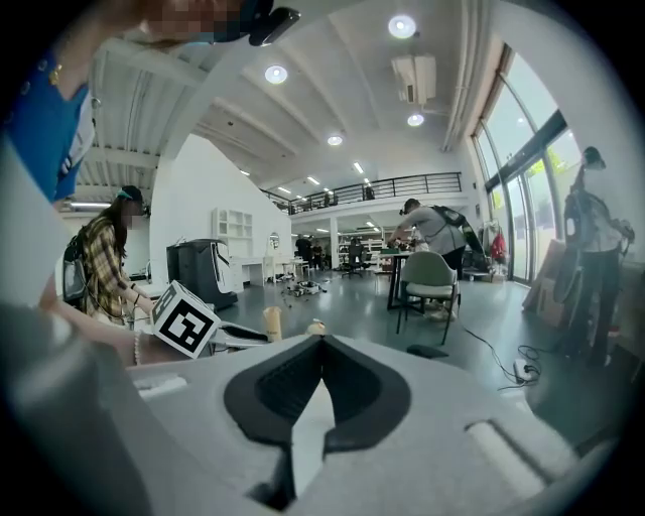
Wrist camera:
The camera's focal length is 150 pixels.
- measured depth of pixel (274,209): 469 centimetres
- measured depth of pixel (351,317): 177 centimetres
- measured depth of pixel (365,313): 186 centimetres
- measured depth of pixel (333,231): 652 centimetres
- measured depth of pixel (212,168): 269 centimetres
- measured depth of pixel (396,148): 507 centimetres
